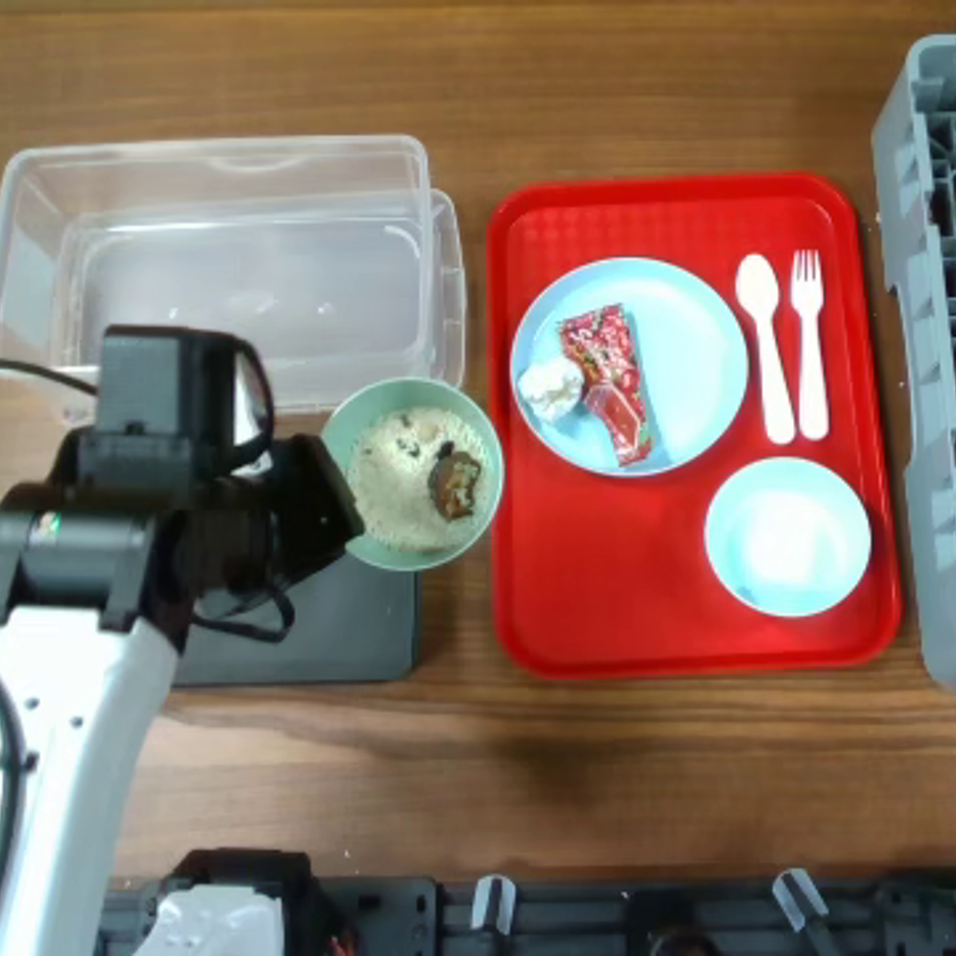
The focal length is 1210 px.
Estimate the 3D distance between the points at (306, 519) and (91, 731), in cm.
21.7
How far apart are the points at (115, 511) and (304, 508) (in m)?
0.171
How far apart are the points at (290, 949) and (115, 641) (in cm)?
30.9
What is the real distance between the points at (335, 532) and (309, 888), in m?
0.218
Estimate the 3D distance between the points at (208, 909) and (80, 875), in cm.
22.8
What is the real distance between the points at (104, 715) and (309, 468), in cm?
22.0
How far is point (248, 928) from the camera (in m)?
0.640
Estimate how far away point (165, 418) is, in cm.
53.4
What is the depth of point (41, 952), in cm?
41.4
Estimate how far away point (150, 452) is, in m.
0.535
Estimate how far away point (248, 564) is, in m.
0.603
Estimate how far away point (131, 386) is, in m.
0.534
